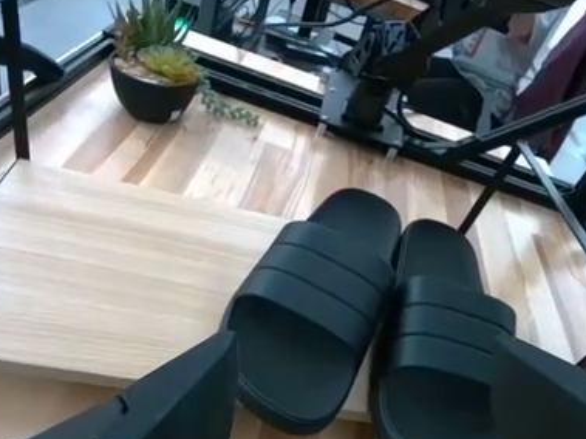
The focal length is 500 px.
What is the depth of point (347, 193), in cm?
47.2
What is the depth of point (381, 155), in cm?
73.9
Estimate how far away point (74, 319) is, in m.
0.33
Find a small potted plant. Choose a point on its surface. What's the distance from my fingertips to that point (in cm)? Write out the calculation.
Where the fingertips would meet: at (372, 359), depth ~ 11.0 cm
Small potted plant: at (156, 73), depth ~ 57.2 cm
Forward = object depth - fingertip depth = 57.2 - 11.0 = 46.2 cm
Right of the fingertips ~ -20.5 cm
Down from the fingertips ~ -24.7 cm
Total distance = sqrt(forward**2 + right**2 + down**2) = sqrt(46.2**2 + (-20.5)**2 + (-24.7)**2) = 56.3 cm
